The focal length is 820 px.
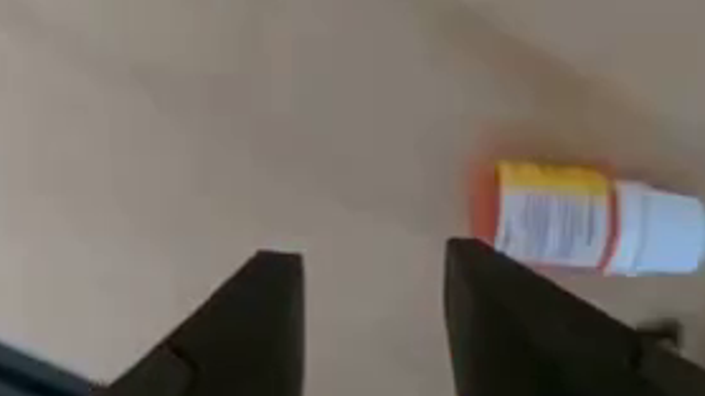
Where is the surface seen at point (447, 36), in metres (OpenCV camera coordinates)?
(0.016, -0.028, 0.143)

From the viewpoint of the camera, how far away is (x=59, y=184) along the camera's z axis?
167mm

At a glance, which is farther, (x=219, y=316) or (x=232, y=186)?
(x=232, y=186)

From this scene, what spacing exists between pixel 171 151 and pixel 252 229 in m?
0.024

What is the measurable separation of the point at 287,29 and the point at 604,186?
64 mm

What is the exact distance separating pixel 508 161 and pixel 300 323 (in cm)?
7.9

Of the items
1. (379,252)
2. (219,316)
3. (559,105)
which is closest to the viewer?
(219,316)

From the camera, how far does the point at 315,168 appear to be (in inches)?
6.29

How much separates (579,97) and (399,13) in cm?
3.5

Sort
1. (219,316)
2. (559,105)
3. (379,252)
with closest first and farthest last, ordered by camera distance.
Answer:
(219,316) → (559,105) → (379,252)

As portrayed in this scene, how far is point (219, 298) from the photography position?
8.5 centimetres

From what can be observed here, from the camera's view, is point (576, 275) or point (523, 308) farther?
point (576, 275)

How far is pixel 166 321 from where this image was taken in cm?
18.5

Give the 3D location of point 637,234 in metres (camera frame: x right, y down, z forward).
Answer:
(0.051, 0.006, 0.151)

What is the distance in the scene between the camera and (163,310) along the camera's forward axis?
0.603ft

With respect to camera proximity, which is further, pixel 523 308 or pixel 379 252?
pixel 379 252

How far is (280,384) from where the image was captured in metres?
0.072

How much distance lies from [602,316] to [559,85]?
71mm

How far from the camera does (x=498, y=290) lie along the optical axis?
90 millimetres

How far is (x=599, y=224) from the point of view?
151 mm

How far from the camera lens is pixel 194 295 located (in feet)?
0.592

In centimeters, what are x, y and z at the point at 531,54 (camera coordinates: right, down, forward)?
(3.1, -2.5, 14.4)

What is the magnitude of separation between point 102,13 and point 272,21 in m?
0.032
